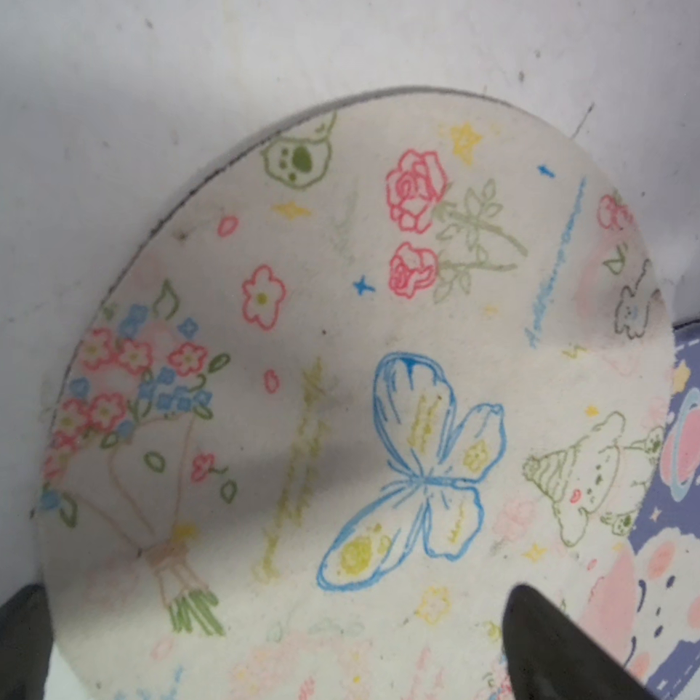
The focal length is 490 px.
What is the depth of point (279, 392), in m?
0.104
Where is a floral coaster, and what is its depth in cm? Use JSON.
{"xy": [352, 397], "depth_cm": 11.2}
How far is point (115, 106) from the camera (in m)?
0.080
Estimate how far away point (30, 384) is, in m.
0.084
